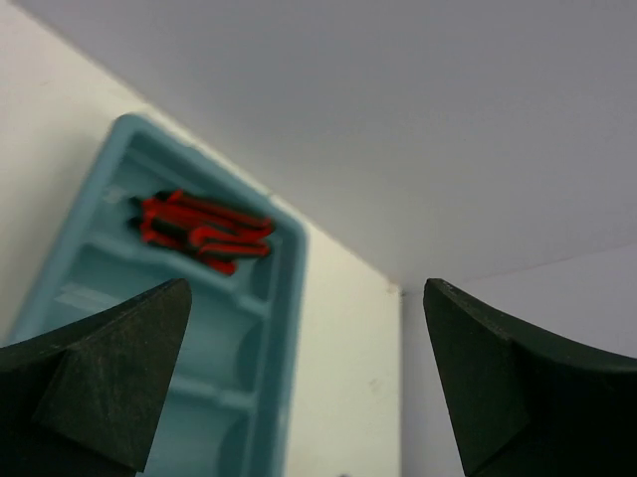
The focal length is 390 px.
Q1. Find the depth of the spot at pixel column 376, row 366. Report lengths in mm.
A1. 723 mm

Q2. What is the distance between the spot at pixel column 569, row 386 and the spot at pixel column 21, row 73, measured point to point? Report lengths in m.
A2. 0.525 m

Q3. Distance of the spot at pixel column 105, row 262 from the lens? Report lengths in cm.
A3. 36.2 cm

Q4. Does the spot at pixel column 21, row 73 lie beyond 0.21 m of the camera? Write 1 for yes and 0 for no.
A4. 1

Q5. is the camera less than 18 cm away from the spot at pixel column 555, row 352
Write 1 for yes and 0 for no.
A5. 1

